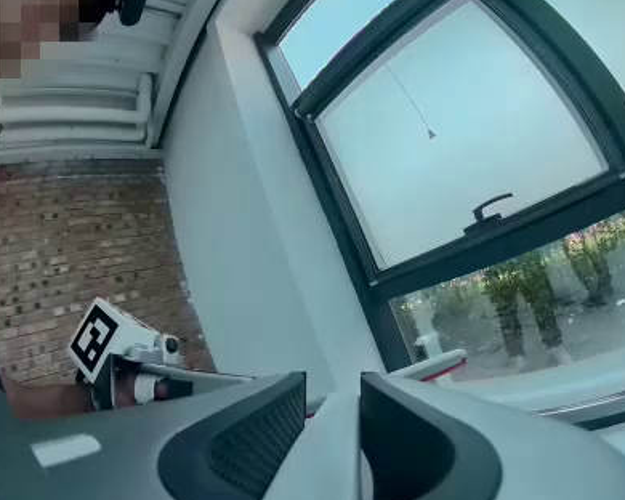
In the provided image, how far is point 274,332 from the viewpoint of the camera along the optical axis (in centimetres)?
84.5

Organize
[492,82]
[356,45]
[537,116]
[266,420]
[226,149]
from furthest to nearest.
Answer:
[226,149] → [356,45] → [492,82] → [537,116] → [266,420]

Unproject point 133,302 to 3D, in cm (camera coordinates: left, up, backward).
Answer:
(110.9, -31.2, -132.5)

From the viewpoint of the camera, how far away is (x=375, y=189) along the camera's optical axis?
35.46 inches

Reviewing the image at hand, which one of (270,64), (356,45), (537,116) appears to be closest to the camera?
(537,116)

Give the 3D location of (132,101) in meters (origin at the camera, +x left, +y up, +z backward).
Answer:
(1.312, 1.058, -1.400)

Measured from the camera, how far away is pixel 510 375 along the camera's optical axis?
634 mm

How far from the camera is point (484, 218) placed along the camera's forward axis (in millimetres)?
606

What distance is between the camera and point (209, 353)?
148.6cm

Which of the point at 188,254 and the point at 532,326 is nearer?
the point at 532,326

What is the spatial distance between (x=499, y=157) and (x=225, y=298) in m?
1.214

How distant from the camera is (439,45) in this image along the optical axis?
62.6 centimetres

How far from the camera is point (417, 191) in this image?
2.565 ft

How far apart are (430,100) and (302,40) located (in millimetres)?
859

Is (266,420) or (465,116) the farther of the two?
(465,116)

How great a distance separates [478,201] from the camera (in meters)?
0.639

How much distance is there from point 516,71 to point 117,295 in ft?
6.935

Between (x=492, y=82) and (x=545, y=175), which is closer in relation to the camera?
(x=545, y=175)

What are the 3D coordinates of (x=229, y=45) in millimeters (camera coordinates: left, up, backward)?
(425, 1002, -978)

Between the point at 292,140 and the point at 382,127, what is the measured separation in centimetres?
38.1

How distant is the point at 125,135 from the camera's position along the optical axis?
1346 millimetres

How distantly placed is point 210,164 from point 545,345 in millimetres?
1498

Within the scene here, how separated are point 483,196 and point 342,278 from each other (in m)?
0.543
